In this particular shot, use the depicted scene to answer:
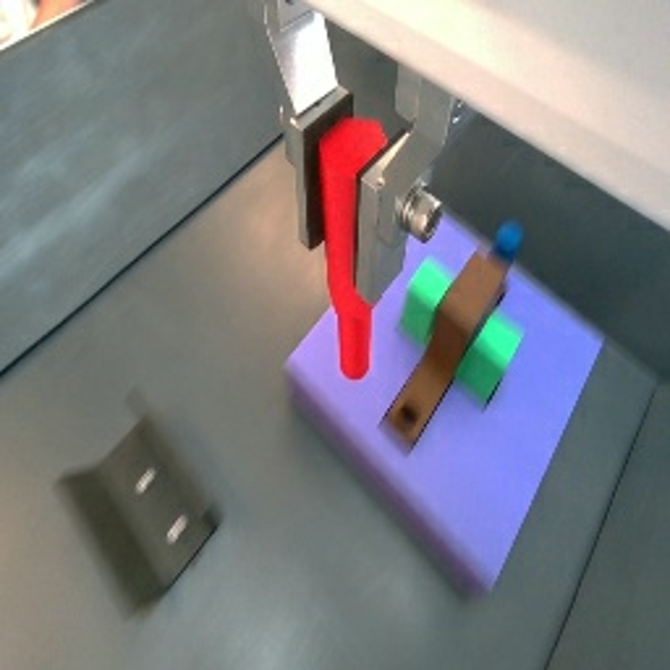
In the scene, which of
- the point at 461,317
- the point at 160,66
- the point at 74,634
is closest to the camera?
the point at 461,317

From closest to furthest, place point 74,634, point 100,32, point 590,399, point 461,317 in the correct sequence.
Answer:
point 461,317 < point 74,634 < point 590,399 < point 100,32

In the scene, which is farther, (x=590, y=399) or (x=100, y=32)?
(x=100, y=32)

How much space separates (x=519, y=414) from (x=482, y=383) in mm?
48

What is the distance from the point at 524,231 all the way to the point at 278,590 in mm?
406

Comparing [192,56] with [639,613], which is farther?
[192,56]

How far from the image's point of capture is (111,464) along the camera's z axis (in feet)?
1.319

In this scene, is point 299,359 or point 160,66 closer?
point 299,359

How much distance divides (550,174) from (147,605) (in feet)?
1.683

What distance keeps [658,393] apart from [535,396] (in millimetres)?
173

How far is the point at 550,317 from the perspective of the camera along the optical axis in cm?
42.6

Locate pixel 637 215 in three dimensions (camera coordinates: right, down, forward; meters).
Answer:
(0.303, -0.087, 0.396)

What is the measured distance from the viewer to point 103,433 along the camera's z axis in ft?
1.385

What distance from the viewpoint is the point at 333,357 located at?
403mm

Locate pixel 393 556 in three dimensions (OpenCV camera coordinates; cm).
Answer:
(6.2, 15.5, 38.0)

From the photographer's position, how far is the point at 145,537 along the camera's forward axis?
376mm

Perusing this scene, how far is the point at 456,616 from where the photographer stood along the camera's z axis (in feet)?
1.181

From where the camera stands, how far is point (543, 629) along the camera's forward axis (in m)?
0.357

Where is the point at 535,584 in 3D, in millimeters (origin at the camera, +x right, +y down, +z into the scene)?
(191, 173, 371)

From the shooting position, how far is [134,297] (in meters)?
0.493

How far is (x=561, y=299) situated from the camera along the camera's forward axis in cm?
49.5

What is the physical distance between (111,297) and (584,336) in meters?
0.533

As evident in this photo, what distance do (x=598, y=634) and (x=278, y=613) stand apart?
0.879 feet
